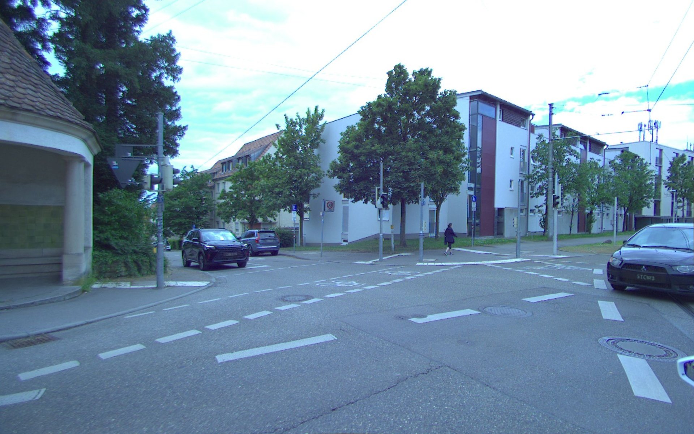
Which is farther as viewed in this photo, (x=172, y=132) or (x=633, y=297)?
(x=172, y=132)

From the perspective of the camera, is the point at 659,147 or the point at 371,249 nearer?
the point at 371,249

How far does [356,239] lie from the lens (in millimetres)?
25610

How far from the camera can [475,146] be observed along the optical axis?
27905mm

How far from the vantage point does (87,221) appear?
940cm

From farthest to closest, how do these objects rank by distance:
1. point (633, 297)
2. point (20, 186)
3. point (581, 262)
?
point (581, 262), point (633, 297), point (20, 186)

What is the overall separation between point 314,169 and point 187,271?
17.4 metres

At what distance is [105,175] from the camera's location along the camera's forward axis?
11.2 metres

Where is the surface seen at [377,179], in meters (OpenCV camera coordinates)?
(1.50, -2.05, 18.86)

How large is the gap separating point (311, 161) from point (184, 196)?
79.4 ft

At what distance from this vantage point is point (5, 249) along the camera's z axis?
240 cm

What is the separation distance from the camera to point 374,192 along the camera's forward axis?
16.3 m

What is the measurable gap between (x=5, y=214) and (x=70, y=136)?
5.79 meters

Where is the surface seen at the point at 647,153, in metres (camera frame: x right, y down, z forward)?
(47.68, -10.22, 56.92)

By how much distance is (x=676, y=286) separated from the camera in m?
7.17

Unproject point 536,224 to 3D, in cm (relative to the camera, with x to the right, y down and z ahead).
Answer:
(1885, 47, 3588)

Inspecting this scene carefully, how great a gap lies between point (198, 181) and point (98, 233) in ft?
158

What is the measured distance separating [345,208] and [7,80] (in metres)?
27.3

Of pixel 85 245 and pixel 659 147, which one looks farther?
pixel 659 147

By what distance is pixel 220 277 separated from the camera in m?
10.8

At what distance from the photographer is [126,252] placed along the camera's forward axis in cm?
1026

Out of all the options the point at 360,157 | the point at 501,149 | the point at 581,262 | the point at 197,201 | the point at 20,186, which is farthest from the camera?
the point at 197,201

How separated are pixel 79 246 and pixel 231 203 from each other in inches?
1195
